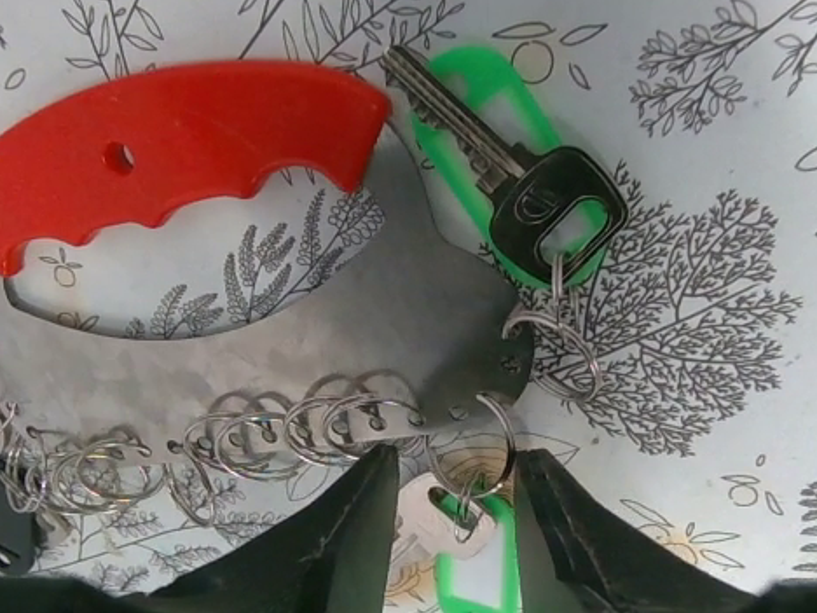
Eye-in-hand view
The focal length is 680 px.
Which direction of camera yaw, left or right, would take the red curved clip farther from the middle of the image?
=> Right
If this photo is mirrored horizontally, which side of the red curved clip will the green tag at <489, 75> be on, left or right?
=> Left
